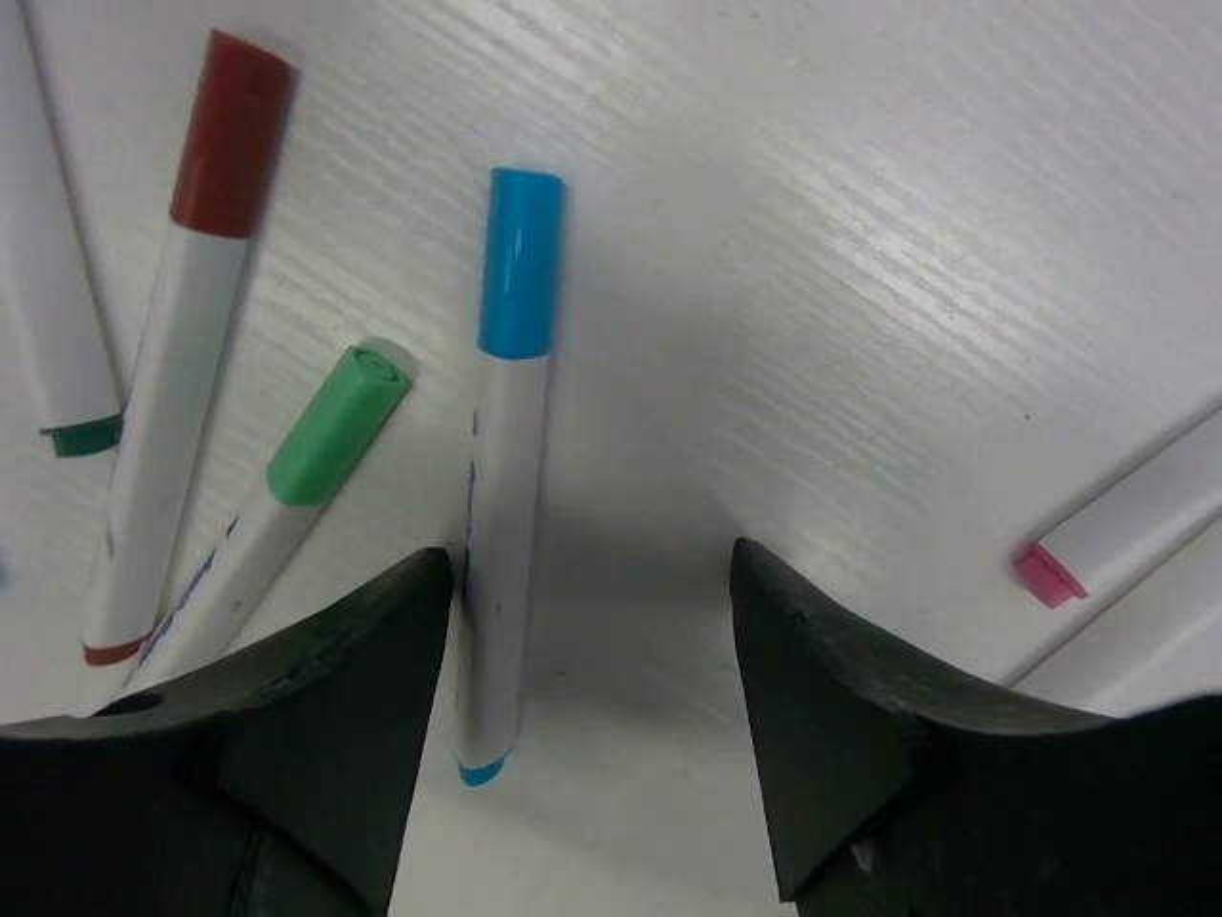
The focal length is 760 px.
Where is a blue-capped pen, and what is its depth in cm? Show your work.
Location: (501, 476)
Endpoints: (469, 474), (542, 480)
Size in pixels = √((542 - 469)² + (480 - 474)²) = 73 px
Physical size ≈ 1.3 cm
Distance from the camera = focal length · physical size / size in pixels = 760 · 1.3 / 73 = 13.5 cm
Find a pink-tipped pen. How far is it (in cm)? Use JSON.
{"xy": [1138, 522], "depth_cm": 13.7}
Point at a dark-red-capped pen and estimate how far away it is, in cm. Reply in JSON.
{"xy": [172, 363], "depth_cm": 13.2}
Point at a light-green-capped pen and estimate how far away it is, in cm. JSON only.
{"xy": [285, 501], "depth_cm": 13.8}
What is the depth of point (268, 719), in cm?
7.1
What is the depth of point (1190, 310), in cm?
12.5
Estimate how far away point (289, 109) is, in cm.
12.1
